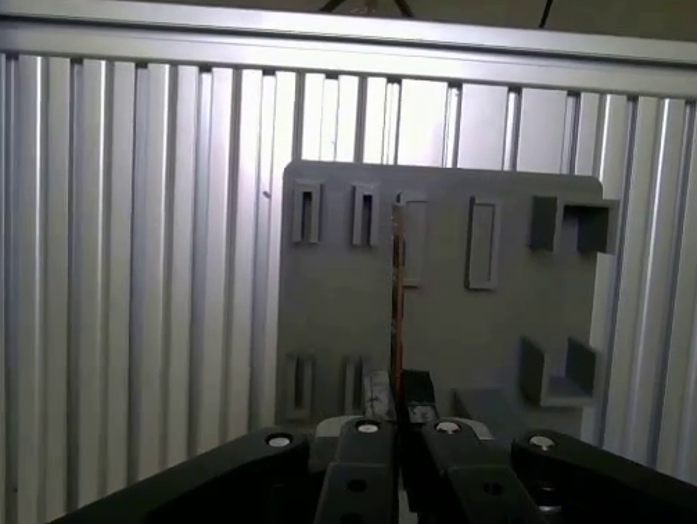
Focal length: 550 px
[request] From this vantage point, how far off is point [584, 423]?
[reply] Somewhere near 37.9 cm.
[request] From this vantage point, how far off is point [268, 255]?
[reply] Somewhere near 35.6 cm.
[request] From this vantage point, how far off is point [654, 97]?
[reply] Somewhere near 35.2 cm.
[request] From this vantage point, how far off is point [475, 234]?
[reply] Somewhere near 34.3 cm.
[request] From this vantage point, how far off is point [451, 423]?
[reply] Somewhere near 12.8 cm.
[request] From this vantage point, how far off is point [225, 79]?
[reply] Somewhere near 34.1 cm.
